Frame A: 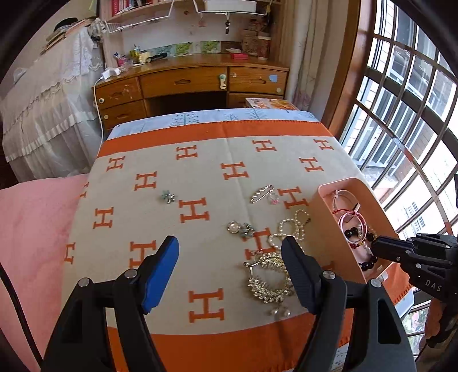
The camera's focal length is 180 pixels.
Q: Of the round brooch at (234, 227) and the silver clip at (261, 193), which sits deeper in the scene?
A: The silver clip
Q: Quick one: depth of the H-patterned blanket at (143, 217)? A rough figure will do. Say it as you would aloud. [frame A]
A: Twenty-seven centimetres
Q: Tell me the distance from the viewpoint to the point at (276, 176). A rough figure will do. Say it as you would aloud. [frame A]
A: Thirty-three centimetres
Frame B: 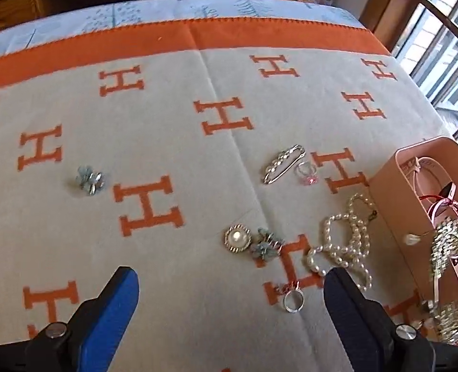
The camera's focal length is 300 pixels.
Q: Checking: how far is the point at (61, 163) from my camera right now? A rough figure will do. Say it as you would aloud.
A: Twenty-two centimetres
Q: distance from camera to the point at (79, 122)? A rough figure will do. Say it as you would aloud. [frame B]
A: Twenty-five centimetres
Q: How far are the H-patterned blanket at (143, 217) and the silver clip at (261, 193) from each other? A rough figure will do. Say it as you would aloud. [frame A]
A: Twenty-one centimetres
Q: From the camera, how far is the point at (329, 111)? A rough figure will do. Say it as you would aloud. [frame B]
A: Thirty centimetres
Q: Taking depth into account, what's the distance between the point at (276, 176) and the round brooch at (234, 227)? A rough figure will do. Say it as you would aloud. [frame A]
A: Fourteen centimetres
